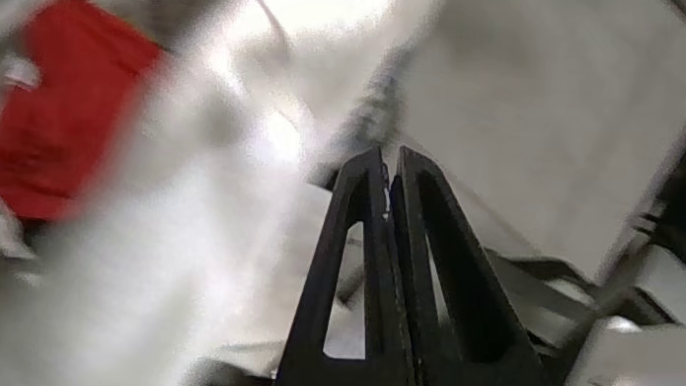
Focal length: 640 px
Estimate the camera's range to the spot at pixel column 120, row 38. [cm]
The camera is 57 cm from the spot at pixel column 120, row 38.

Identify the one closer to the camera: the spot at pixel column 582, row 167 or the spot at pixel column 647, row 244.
It's the spot at pixel column 647, row 244.

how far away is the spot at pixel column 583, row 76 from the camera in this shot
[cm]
I'd say 133 cm.

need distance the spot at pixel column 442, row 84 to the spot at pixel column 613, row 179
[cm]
Around 40 cm.

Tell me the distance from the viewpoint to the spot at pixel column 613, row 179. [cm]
Depth: 127 cm.

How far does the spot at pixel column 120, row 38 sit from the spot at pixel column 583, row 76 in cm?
Just about 104 cm.

